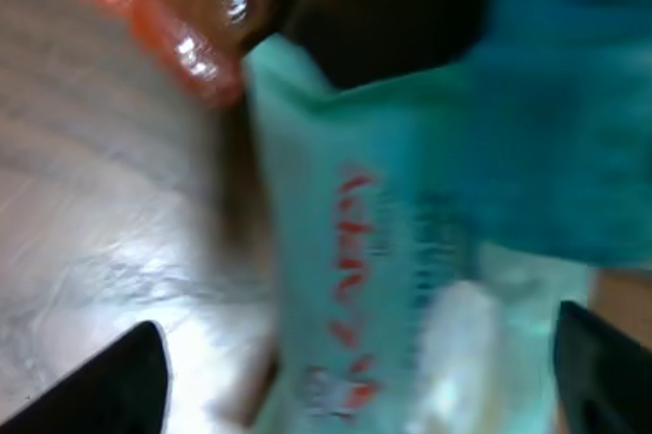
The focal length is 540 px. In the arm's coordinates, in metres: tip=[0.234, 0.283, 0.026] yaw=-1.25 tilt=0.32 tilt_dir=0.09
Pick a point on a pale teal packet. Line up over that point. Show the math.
Pale teal packet: at (382, 267)
Going straight down, the gripper lands at: (341, 352)
Offset right in the picture ≈ 0.007 m
Offset up in the picture ≈ 0.016 m
Picture right, in the arm's axes = (cos(yaw), sin(yaw)) = (cos(-1.25), sin(-1.25)) = (0.315, -0.949)
Picture up, in the arm's axes = (-sin(yaw), cos(yaw)) = (0.949, 0.315)
Move = offset right * picture right + offset up * picture up = 0.007 * (0.315, -0.949) + 0.016 * (0.949, 0.315) = (0.017, -0.002) m
New position = tip + move = (0.234, 0.283) + (0.017, -0.002) = (0.251, 0.281) m
Length of the move = sqrt(0.017^2 + (-0.002)^2) = 0.017 m
Already lined up (within 0.02 m)? 0.017 < 0.02, so yes
